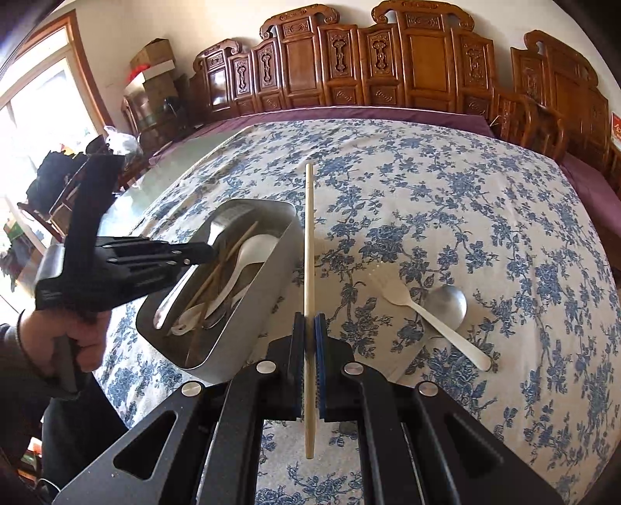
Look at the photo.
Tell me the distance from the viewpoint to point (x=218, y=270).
From the viewpoint of this photo, point (x=218, y=270) is 286mm away.

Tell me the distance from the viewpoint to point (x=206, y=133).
From the viewpoint of this photo, point (x=206, y=133) is 1300mm away.

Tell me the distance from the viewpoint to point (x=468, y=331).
From the viewpoint of this photo, point (x=468, y=331) is 183mm away.

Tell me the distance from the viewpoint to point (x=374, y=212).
From the viewpoint of this photo, point (x=374, y=212) is 310mm away.

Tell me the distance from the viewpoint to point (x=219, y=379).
From the viewpoint of this photo, point (x=219, y=379) is 186mm away.

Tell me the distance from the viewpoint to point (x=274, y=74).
From the viewpoint of this photo, point (x=274, y=74) is 1128mm away.

